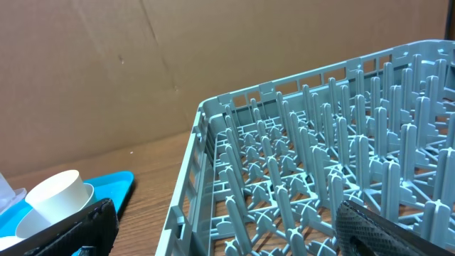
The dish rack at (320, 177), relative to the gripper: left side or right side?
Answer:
Right
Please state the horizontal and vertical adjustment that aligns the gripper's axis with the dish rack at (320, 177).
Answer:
Right 11.9 cm and down 10.6 cm
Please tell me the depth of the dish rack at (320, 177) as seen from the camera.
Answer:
Approx. 28.8 cm
